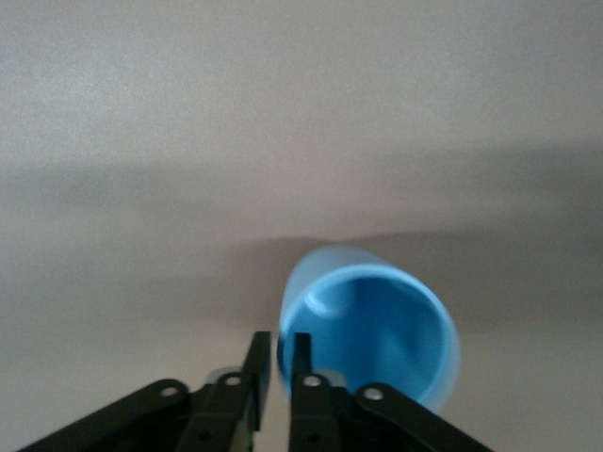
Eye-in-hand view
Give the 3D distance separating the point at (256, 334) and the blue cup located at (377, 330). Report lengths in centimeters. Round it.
9 cm
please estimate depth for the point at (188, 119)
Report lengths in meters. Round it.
0.23 m
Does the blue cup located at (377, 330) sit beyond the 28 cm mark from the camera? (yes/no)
no
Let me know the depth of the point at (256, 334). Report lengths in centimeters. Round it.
16 cm
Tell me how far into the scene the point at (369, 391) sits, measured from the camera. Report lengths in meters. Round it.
0.11 m
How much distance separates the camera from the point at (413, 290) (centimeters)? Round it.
20 cm
